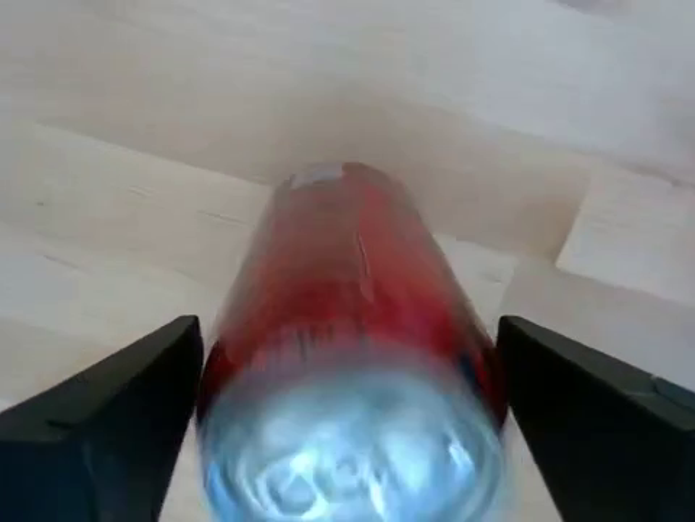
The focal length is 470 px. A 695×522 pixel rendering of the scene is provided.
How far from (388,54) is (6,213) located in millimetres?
180

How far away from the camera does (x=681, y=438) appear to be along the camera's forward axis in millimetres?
66

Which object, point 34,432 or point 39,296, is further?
point 39,296

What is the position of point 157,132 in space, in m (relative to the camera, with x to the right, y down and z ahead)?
(-0.079, -0.053, 0.190)

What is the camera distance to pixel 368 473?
78 millimetres

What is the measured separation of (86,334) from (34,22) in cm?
13.7

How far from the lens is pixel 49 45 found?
18.1 cm

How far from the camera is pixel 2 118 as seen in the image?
0.19 m

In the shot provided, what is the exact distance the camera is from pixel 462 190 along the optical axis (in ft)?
0.65

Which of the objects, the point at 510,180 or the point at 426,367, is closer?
the point at 426,367

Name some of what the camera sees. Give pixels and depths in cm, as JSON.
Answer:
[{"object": "red can", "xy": [349, 276], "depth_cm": 10.5}]

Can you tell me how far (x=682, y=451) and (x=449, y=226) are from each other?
0.14 m

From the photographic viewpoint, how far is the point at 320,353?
0.09 m

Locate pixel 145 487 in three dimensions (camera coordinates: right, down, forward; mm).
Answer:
(-32, 36, 73)

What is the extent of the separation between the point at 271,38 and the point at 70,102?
0.09m

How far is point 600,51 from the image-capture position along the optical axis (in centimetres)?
18.1

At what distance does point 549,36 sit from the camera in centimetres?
17.9

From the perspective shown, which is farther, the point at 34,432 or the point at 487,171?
the point at 487,171
